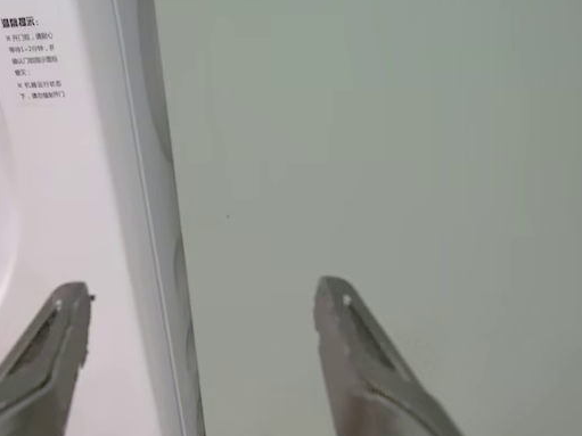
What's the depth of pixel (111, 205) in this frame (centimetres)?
I'd estimate 35.0 cm.

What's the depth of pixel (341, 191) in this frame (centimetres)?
Estimated at 34.4 cm.

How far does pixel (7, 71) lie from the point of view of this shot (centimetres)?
Maybe 30.4 cm.

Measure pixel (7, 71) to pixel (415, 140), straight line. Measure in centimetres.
They're about 24.0 cm apart.

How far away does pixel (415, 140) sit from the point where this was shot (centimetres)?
Around 32.6 cm.

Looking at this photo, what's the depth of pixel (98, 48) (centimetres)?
30.3 cm from the camera.

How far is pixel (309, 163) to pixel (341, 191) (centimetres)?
They're about 2.7 cm apart.

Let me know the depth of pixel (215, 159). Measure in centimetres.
Depth: 33.6 cm.

